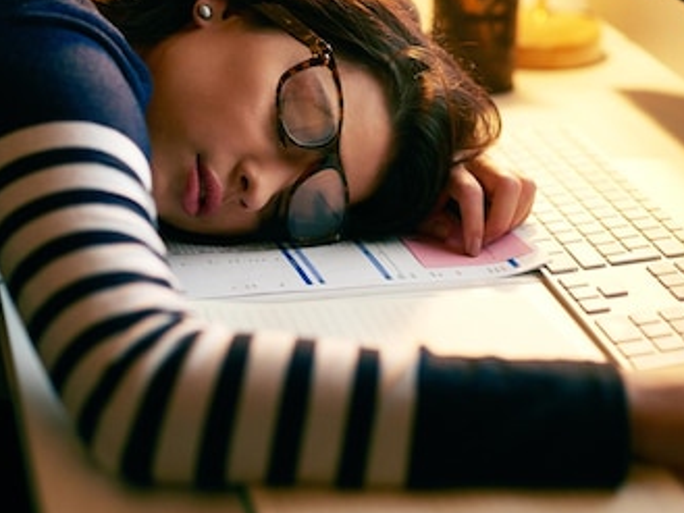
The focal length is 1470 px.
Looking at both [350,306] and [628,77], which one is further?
[628,77]

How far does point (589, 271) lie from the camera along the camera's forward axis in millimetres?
1048

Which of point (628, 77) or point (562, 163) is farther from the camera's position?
point (628, 77)

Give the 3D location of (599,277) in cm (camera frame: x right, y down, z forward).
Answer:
(18, 1, 103)

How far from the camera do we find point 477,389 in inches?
29.4

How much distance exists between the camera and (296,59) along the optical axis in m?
1.02

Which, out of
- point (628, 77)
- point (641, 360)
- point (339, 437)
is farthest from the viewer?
point (628, 77)

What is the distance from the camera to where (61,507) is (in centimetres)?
73

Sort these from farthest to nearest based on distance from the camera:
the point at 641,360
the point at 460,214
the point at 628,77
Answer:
1. the point at 628,77
2. the point at 460,214
3. the point at 641,360

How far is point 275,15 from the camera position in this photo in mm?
1039

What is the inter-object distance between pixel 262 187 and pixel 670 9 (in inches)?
21.1

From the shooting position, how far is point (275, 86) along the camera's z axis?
0.99 m

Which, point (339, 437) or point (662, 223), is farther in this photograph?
point (662, 223)

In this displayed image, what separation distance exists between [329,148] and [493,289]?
151 millimetres

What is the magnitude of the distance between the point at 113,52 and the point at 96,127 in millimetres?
95

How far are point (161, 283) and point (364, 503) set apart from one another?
0.16 meters

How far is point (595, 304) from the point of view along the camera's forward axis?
989 mm

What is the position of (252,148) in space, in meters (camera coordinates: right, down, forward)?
(-0.06, -0.07, 0.98)

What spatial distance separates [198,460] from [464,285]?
344 millimetres

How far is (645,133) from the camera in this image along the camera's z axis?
1361mm

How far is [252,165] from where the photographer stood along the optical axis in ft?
3.23

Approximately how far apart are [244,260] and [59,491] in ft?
1.06

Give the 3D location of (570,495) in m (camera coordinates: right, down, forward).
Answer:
(0.12, 0.12, 0.75)
